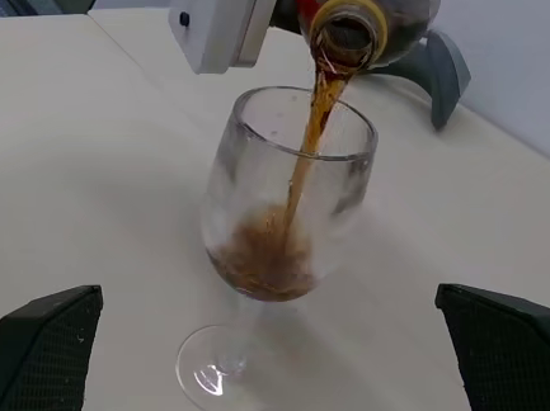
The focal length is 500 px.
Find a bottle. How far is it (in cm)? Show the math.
Position in the image: (368, 3)
Endpoints: (297, 10), (437, 10)
Apparent span = 437 - 297 = 140 px
Actual span ≈ 5.4 cm
Distance from the camera = focal length · actual span / apparent span = 500 · 5.4 / 140 = 19.3 cm
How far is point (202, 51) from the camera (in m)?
0.192
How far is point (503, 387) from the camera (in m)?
0.080
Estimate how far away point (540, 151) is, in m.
0.617
